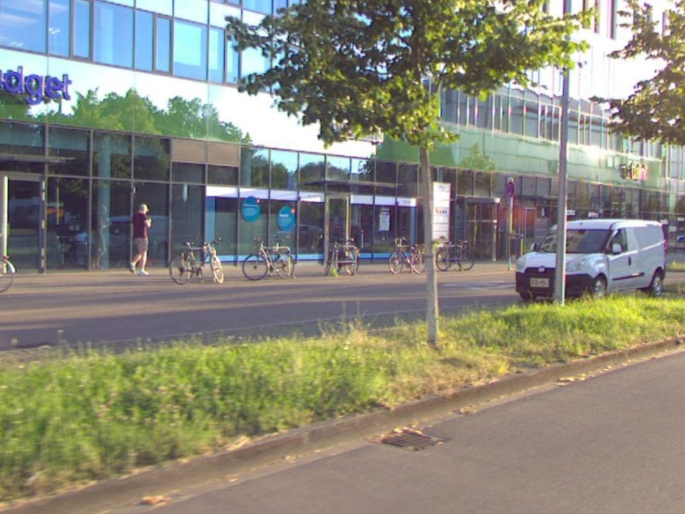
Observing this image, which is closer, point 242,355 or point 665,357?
point 242,355

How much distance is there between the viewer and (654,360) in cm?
1010

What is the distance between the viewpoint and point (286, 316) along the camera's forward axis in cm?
1342

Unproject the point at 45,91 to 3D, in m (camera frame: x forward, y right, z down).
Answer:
(19.05, -7.64, -4.10)

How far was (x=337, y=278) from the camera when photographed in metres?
21.4

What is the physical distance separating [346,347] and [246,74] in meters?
3.58

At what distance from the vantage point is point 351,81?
350 inches

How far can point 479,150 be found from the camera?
34.5m

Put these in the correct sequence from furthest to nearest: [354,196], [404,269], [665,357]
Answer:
[354,196], [404,269], [665,357]

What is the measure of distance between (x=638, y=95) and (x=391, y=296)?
24.0ft

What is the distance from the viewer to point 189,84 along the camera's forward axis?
74.4ft

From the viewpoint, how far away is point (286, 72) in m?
9.13

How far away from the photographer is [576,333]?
10685mm

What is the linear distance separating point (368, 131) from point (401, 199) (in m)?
21.1

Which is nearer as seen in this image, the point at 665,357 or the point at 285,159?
the point at 665,357

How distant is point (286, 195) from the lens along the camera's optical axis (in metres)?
26.0

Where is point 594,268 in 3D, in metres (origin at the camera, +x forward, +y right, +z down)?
(17.48, 5.24, 0.21)

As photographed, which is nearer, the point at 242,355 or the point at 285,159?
the point at 242,355

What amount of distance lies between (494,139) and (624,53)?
17816mm

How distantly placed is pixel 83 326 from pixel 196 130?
12.6 m

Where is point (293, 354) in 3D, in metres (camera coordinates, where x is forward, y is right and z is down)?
(7.18, -0.47, 0.87)

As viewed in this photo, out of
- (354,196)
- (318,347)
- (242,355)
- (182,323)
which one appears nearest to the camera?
(242,355)

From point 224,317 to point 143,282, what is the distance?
5616 mm
